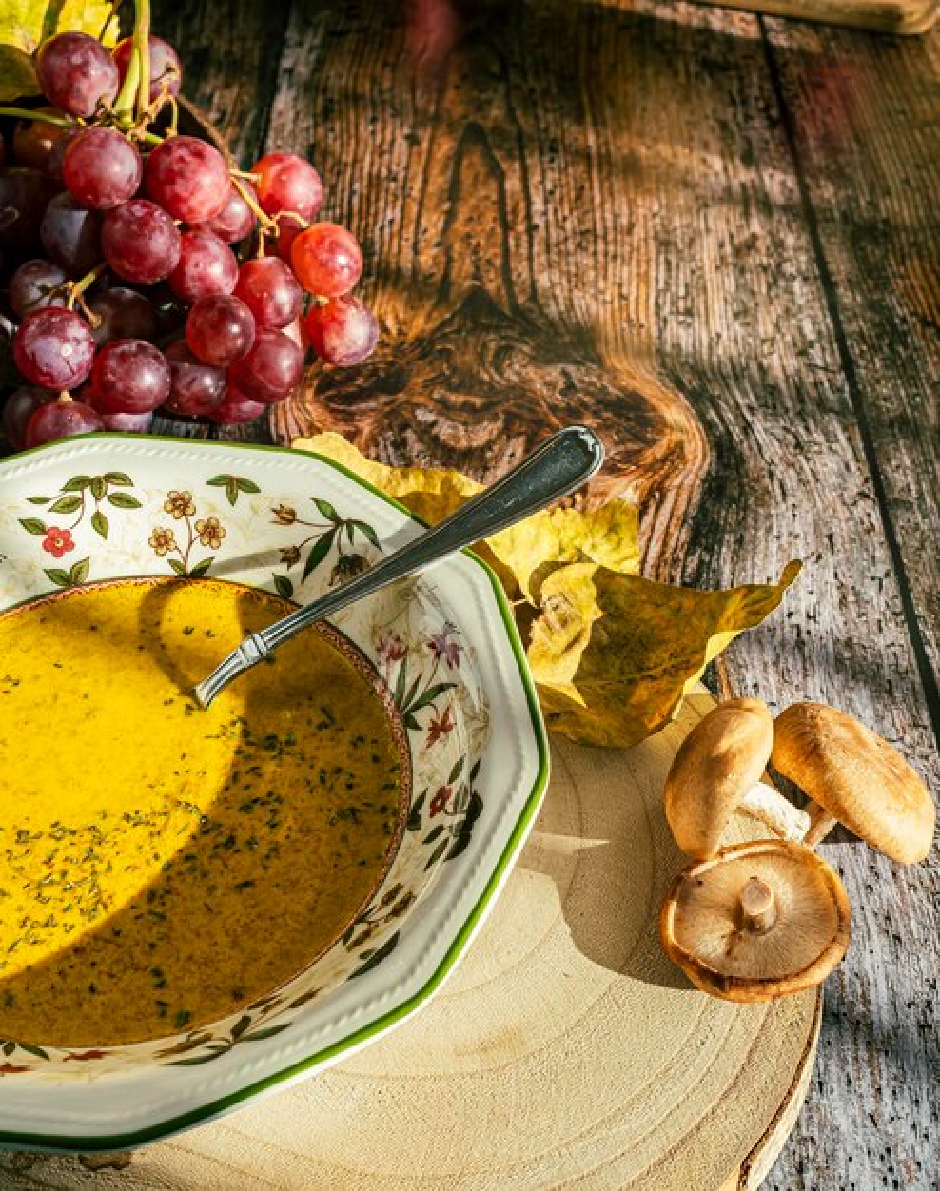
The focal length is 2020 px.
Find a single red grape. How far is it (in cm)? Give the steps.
Location: (139, 242)
Edge pixels: (124, 204), (158, 280)
Size in pixels = √((158 - 124)² + (280 - 204)²) = 83 px
Actual size ≈ 2.4 cm
Depth = focal length · actual size / size in pixels = 2020 · 2.4 / 83 = 58.4 cm
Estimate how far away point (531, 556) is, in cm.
59.9
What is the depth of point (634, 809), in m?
0.556
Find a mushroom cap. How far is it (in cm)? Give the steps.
Location: (744, 948)
Edge pixels: (661, 935), (849, 910)
Size in pixels = √((849 - 661)² + (935 - 910)²) = 190 px
Actual size ≈ 5.0 cm
Depth = focal length · actual size / size in pixels = 2020 · 5.0 / 190 = 53.2 cm
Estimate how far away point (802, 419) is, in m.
0.708
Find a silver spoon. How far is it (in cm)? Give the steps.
Location: (438, 541)
Edge pixels: (195, 689), (598, 442)
Size in pixels = √((598 - 195)² + (689 - 442)²) = 473 px
Actual size ≈ 13.0 cm
Depth = focal length · actual size / size in pixels = 2020 · 13.0 / 473 = 55.5 cm
